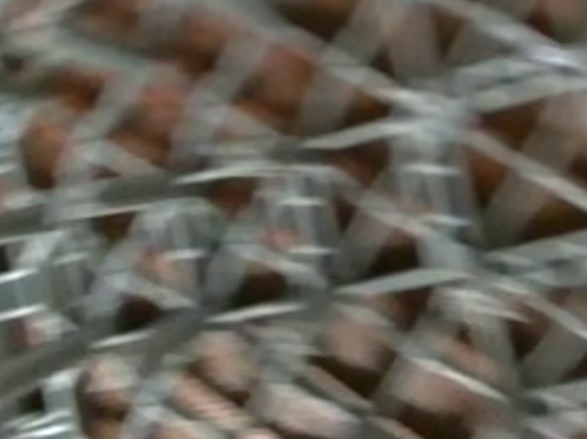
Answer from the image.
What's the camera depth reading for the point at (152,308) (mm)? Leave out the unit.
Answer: 296
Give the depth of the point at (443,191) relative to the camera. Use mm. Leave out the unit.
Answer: 265
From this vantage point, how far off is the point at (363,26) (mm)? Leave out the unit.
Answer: 269
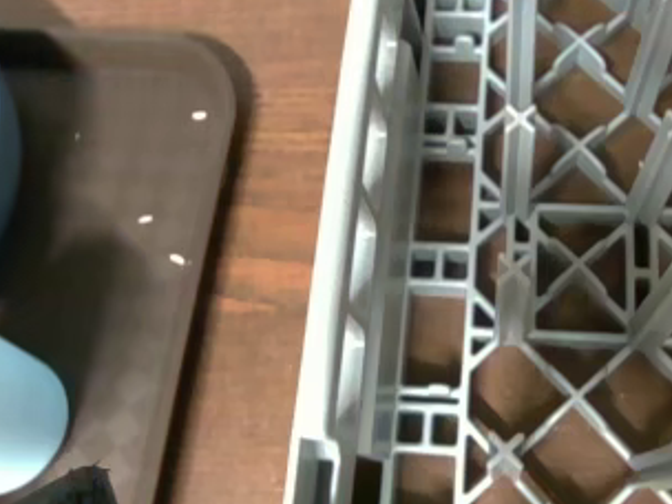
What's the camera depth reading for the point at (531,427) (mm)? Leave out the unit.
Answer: 278
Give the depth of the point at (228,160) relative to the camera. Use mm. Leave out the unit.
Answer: 352
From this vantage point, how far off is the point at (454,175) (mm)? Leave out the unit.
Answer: 318
